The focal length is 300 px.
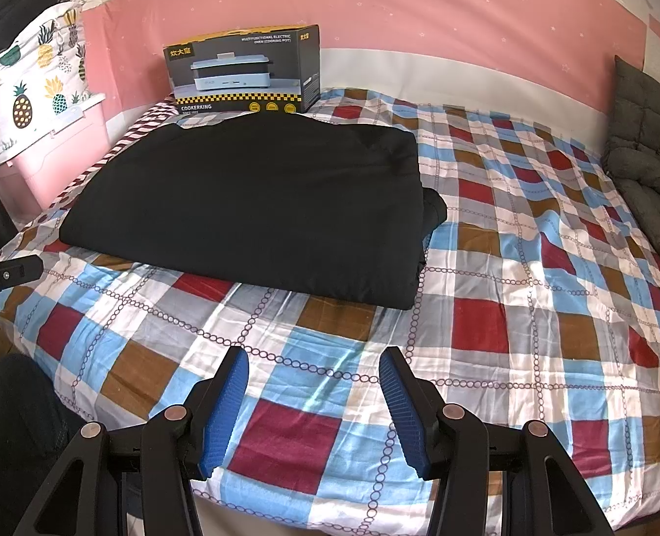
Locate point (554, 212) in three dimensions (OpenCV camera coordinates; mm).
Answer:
(414, -105, 434)

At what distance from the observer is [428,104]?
0.799 meters

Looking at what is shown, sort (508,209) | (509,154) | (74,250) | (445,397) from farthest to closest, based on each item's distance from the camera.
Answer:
(509,154)
(508,209)
(74,250)
(445,397)

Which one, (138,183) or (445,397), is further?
(138,183)

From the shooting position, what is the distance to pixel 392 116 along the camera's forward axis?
0.713 m

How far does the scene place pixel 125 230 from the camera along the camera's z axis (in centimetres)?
32.5

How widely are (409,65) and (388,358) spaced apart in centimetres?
92.7

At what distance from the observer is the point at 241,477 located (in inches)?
7.16

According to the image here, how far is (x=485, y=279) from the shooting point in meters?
0.344

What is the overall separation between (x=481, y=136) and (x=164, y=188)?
2.501 feet

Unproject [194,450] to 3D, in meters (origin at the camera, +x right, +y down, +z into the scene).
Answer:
(-0.034, 0.047, 0.062)

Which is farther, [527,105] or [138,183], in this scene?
[527,105]

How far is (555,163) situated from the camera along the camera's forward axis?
62.3 centimetres

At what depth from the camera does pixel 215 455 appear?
6.8 cm

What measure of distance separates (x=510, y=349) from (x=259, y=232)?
0.294 metres

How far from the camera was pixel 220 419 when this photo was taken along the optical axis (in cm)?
7.7

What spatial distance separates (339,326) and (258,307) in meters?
0.086

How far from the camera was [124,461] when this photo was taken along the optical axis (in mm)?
55

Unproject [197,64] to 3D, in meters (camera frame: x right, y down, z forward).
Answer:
(-0.365, -0.585, 0.652)

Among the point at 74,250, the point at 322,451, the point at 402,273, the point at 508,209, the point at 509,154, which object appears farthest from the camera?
the point at 509,154

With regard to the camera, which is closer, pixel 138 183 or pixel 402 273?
pixel 402 273

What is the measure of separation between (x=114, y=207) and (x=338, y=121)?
0.549 metres

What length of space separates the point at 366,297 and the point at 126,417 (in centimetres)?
25.5
